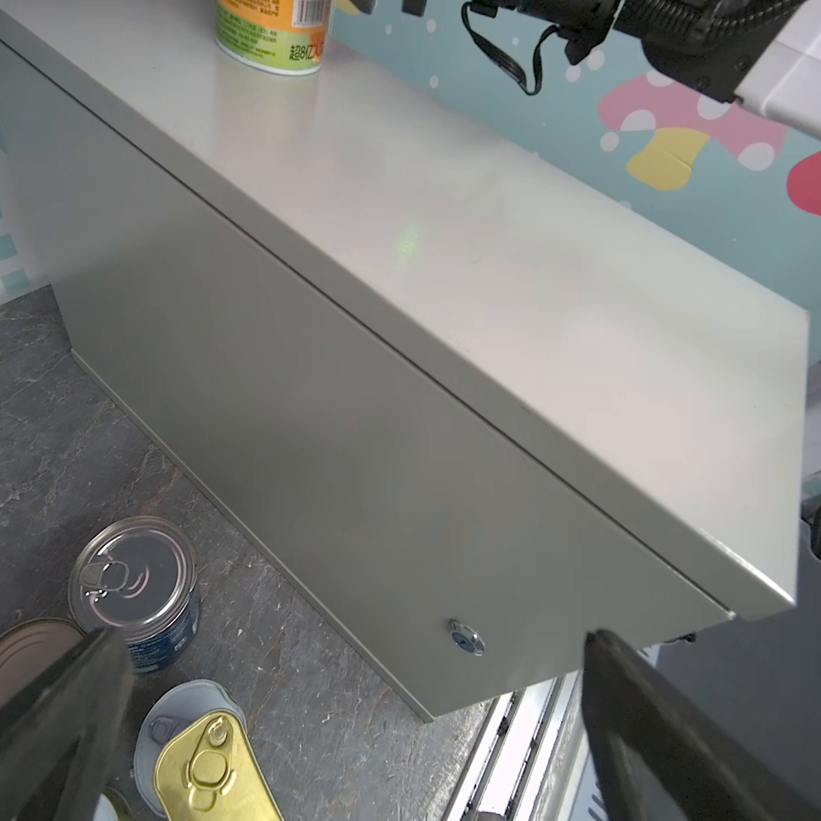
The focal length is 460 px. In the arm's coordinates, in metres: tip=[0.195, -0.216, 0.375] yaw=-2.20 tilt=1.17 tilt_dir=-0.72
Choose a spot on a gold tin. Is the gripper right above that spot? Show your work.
Gold tin: pixel (211, 785)
Where the gripper would land: (254, 770)
Gap right in the picture ~ -0.029 m
Gap up in the picture ~ -0.011 m
Picture right, in the arm's axes = (cos(yaw), sin(yaw)) = (cos(-2.20), sin(-2.20)) = (-0.589, -0.808)
Picture up, in the arm's axes = (-sin(yaw), cos(yaw)) = (0.808, -0.589)
Move = gap right * picture right + gap up * picture up = -0.029 * (-0.589, -0.808) + (-0.011) * (0.808, -0.589) = (0.008, 0.030) m
Goal = tip + move = (0.195, -0.216) + (0.008, 0.030) = (0.203, -0.186) m
Distance to move = sqrt(0.008**2 + 0.030**2) = 0.031 m
Lined up (within 0.02 m)? 0.031 >= 0.02, so no
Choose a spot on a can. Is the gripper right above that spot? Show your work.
Can: pixel (270, 32)
Where the gripper would land: (254, 770)
Gap right in the picture ~ -0.047 m, after correcting for the viewing angle (in raw pixels, the point is right of the landing spot)
Gap up in the picture ~ 0.325 m
Picture right, in the arm's axes = (cos(yaw), sin(yaw)) = (cos(-2.20), sin(-2.20)) = (-0.589, -0.808)
Picture up, in the arm's axes = (-sin(yaw), cos(yaw)) = (0.808, -0.589)
Move = gap right * picture right + gap up * picture up = -0.047 * (-0.589, -0.808) + 0.325 * (0.808, -0.589) = (0.290, -0.153) m
Goal = tip + move = (0.195, -0.216) + (0.290, -0.153) = (0.485, -0.369) m
Distance to move = sqrt(0.290**2 + (-0.153)**2) = 0.328 m
Lined up (within 0.02 m)? 0.328 >= 0.02, so no
